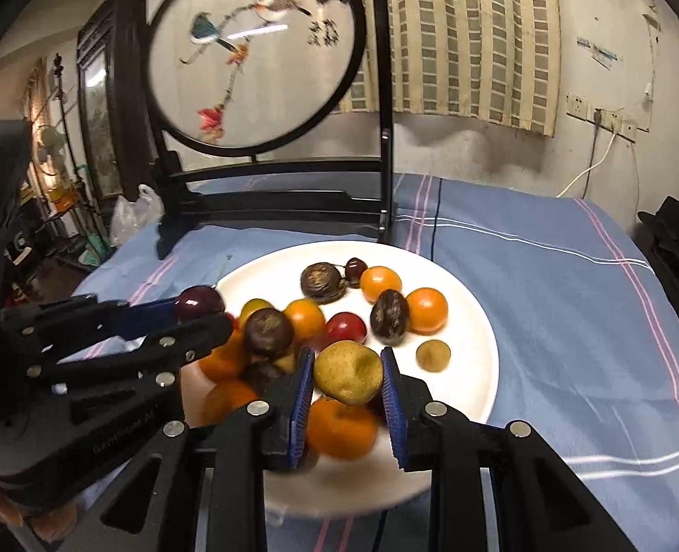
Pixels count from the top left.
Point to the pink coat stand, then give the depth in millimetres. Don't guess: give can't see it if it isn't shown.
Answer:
can't see it
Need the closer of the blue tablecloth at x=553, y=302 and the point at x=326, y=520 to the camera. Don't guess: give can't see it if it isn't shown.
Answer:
It's the point at x=326, y=520.
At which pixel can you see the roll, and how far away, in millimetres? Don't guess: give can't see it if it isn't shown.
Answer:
can't see it
